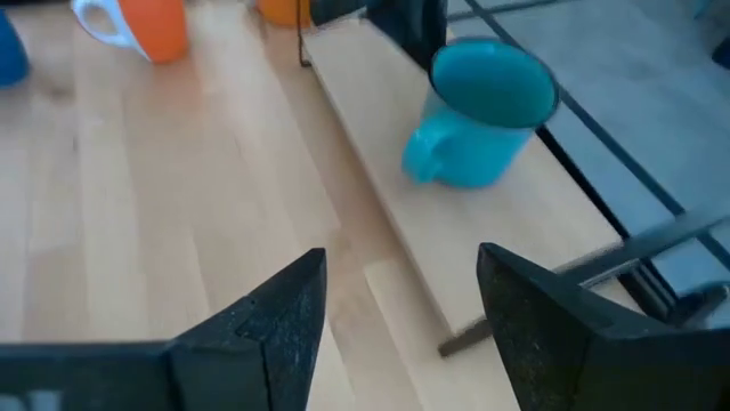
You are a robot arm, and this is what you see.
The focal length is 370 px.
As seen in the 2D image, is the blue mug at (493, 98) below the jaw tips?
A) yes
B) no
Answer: B) no
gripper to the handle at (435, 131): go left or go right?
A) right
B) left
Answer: A) right
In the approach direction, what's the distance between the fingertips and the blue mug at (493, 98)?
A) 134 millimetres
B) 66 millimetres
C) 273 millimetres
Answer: C) 273 millimetres
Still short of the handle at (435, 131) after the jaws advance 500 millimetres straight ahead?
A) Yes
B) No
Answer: B) No
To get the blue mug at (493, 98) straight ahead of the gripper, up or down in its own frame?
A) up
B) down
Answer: A) up
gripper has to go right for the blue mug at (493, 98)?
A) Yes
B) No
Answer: A) Yes
